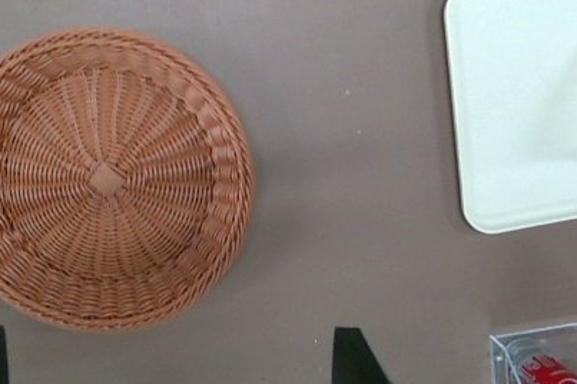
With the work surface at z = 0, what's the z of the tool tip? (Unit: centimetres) I'd estimate 41.3 cm.
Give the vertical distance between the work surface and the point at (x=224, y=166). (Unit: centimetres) Its height is 3.5 cm.
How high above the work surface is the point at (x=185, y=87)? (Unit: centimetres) It's 3.9 cm up.
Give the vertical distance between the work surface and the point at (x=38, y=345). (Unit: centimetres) It's 0.0 cm up.
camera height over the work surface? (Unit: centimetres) The camera is at 56.5 cm.
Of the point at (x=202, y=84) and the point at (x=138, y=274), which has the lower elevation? It's the point at (x=138, y=274).
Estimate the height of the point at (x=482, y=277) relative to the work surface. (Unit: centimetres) Its height is 0.0 cm.
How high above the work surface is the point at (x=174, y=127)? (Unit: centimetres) Its height is 1.6 cm.
